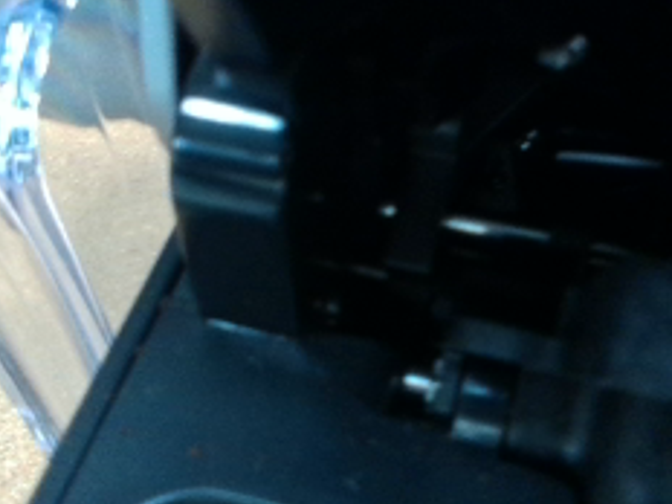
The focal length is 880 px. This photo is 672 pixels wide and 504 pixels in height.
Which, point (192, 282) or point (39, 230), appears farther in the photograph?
point (39, 230)

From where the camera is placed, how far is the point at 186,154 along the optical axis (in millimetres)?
78

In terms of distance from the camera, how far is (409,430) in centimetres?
8.5

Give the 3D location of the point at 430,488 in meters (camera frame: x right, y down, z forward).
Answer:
(0.009, 0.022, 0.082)

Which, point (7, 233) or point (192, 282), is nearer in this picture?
point (192, 282)

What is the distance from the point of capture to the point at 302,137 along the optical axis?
7.7 centimetres

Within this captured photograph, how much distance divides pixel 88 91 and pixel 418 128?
6.4 centimetres

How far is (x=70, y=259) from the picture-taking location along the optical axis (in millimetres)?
143

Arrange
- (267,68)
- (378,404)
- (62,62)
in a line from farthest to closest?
1. (62,62)
2. (378,404)
3. (267,68)

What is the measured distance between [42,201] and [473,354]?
7.5cm

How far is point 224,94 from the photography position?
0.08m

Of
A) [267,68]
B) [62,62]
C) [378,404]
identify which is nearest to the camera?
[267,68]

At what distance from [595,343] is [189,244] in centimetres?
3.9

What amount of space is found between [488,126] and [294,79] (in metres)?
0.03

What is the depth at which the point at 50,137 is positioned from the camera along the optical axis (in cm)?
13.0

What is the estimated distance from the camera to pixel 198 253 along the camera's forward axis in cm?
8.5

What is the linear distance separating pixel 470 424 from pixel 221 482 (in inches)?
0.94

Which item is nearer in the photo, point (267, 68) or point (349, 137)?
point (267, 68)

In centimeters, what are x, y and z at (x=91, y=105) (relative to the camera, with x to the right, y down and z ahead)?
(-3.8, -2.2, 13.8)

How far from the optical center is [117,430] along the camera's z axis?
0.283 feet

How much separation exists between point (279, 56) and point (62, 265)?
8.9 centimetres

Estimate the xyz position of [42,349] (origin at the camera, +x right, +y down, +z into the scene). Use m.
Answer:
(-0.052, 0.017, 0.159)

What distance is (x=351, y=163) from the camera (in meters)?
0.09
